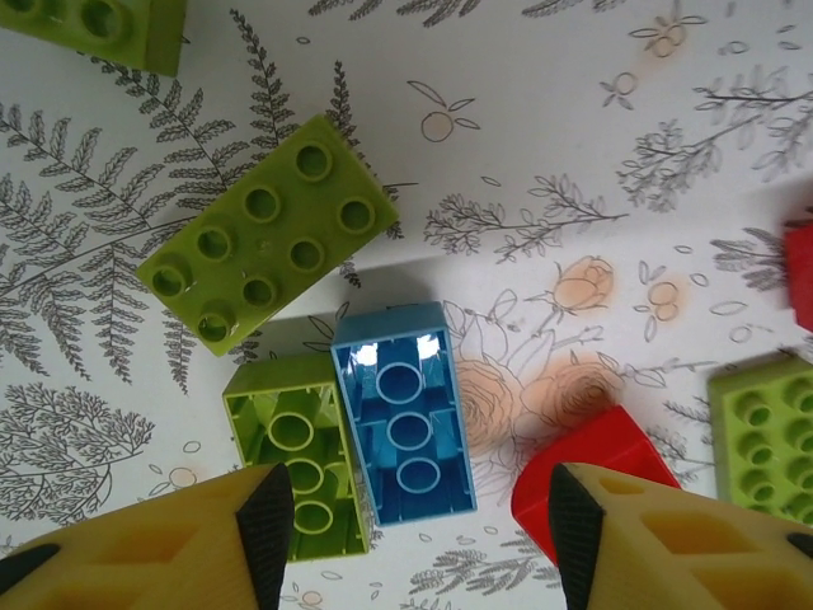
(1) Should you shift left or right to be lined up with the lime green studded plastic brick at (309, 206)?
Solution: left
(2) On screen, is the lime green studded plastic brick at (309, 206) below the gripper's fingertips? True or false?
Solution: false
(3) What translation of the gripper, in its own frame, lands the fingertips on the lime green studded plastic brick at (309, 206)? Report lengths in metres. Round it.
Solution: left: 0.03 metres, up: 0.04 metres, forward: 0.05 metres
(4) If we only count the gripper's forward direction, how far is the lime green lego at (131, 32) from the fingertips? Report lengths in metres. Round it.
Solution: 0.05 metres
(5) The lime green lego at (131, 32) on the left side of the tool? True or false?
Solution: true
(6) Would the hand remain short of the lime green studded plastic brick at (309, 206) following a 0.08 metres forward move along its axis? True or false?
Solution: false
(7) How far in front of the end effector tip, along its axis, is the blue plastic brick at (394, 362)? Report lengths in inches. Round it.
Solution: 2 inches
